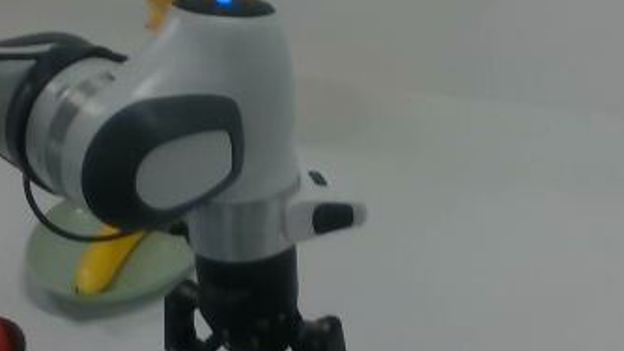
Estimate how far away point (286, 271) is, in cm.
81.3
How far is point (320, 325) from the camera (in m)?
0.824
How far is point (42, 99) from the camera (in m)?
0.718
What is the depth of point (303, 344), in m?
0.859
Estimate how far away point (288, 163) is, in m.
0.777
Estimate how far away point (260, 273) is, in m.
0.797
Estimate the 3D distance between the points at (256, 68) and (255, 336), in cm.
21.9
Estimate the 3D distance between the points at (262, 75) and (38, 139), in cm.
14.7
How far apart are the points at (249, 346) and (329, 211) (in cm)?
13.2
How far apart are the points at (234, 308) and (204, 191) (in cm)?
13.1
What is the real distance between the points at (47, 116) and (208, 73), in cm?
10.4
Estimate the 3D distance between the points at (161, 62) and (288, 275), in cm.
20.1
